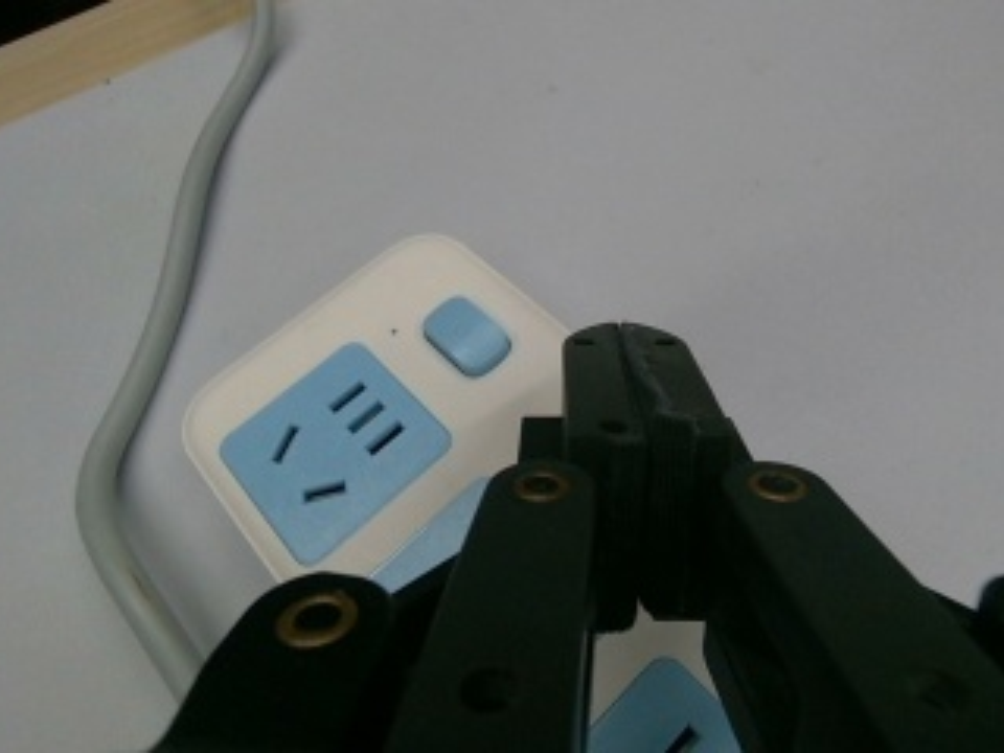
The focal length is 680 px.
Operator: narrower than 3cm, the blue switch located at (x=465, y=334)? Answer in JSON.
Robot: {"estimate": true}
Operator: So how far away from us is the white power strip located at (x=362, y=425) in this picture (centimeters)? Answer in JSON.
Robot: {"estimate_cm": 13}
